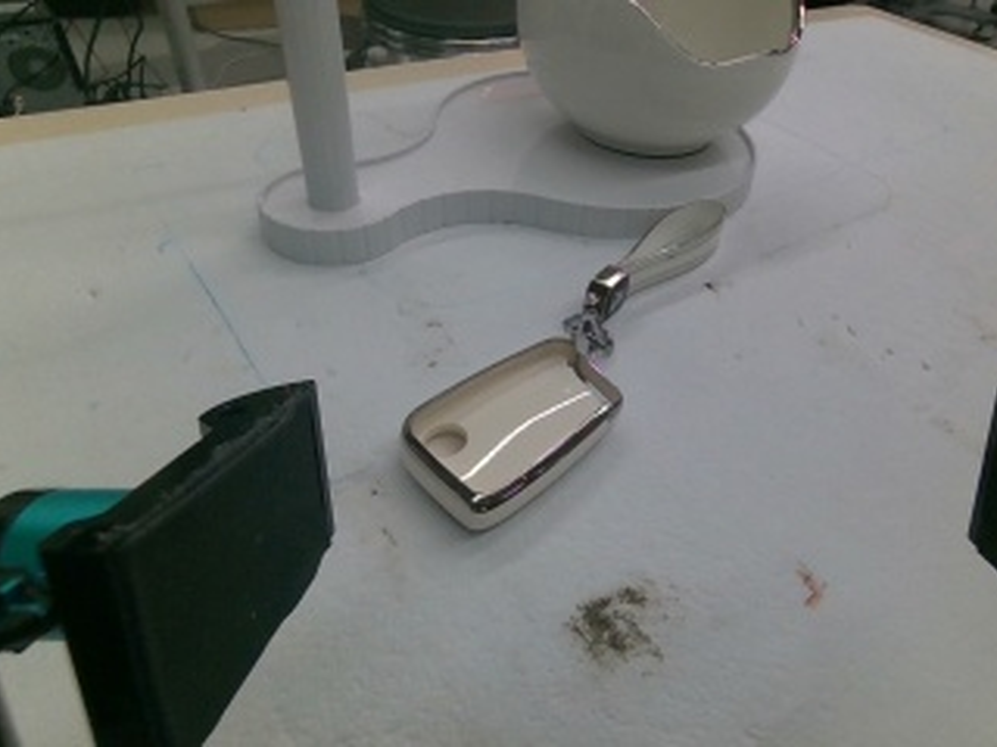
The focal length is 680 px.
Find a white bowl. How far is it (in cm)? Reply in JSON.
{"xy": [658, 70], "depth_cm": 28.4}
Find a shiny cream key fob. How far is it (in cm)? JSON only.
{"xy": [503, 431], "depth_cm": 19.9}
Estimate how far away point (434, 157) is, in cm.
31.5
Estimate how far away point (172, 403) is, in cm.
20.9
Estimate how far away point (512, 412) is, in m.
0.205
